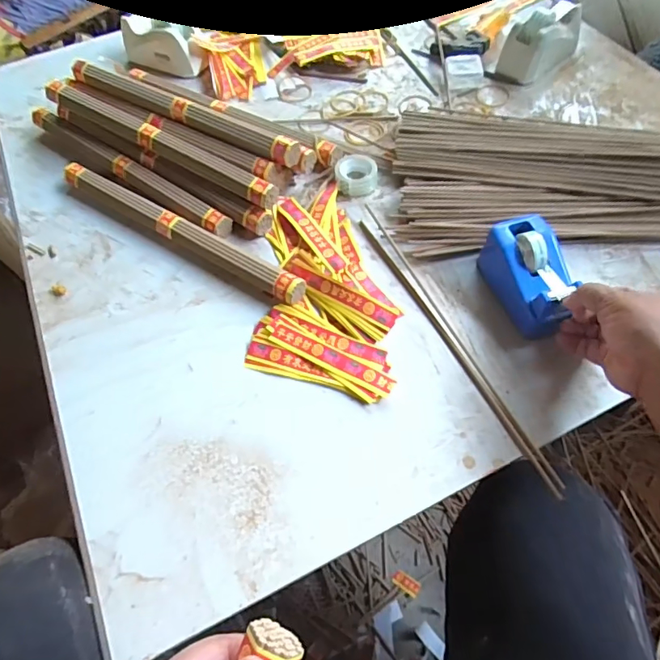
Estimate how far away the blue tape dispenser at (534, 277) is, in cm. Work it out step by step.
Opposite edges: (500, 222), (555, 332)
Actual size ≈ 10.9 cm
Apparent size = sqrt((555 - 500)^2 + (332 - 222)^2) = 123 px
Focal length ≈ 500 px
Distance = focal length * actual size / apparent size = 500 * 10.9 / 123 = 44.3 cm
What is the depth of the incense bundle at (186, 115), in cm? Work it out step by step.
Opposite edges: (71, 70), (301, 158)
Actual size ≈ 27.7 cm
Apparent size = sqrt((301 - 71)^2 + (158 - 70)^2) = 246 px
Distance = focal length * actual size / apparent size = 500 * 27.7 / 246 = 56.3 cm
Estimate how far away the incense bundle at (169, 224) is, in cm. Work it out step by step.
Opposite edges: (64, 173), (303, 296)
Actual size ≈ 28.2 cm
Apparent size = sqrt((303 - 64)^2 + (296 - 173)^2) = 269 px
Distance = focal length * actual size / apparent size = 500 * 28.2 / 269 = 52.4 cm
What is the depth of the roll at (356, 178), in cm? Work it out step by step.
Opposite edges: (334, 174), (378, 174)
Actual size ≈ 4.9 cm
Apparent size = 378 - 334 = 44 px
Distance = focal length * actual size / apparent size = 500 * 4.9 / 44 = 55.7 cm
